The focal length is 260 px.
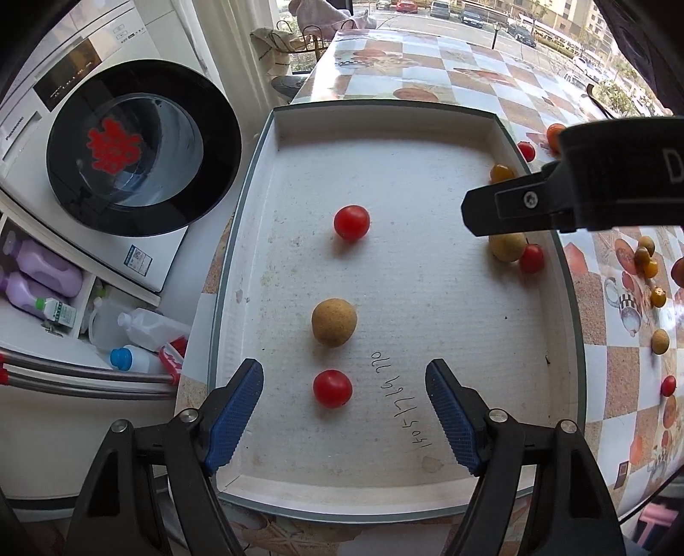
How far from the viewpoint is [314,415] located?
0.448 ft

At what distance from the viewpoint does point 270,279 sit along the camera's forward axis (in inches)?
6.56

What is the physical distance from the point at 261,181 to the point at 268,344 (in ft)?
0.391

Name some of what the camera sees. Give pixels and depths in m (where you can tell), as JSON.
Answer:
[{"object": "shallow white tray", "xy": [492, 127], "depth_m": 0.185}, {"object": "red cherry tomato", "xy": [332, 388], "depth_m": 0.127}, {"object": "front-loading washing machine", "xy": [140, 146]}, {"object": "tan round fruit", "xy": [334, 321], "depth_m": 0.132}]

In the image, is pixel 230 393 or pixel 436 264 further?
pixel 436 264

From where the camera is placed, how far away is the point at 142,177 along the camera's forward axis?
56.5 cm

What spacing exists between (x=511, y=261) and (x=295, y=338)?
0.154 m

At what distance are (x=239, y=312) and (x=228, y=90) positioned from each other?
1.092 m

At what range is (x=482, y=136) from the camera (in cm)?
19.7

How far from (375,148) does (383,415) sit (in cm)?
20.3

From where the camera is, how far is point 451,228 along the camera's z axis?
0.556ft

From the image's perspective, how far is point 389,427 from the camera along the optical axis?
0.131m

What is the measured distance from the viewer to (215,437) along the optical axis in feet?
0.211

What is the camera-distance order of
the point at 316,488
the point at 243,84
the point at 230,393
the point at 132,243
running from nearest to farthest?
the point at 230,393, the point at 316,488, the point at 132,243, the point at 243,84

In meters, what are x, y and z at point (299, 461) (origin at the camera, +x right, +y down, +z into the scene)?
(-0.026, 0.097, 0.128)

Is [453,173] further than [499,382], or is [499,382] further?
[453,173]

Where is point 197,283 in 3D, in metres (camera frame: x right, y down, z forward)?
(-0.497, -0.031, 0.795)

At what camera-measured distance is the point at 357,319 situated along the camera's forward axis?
0.502 feet
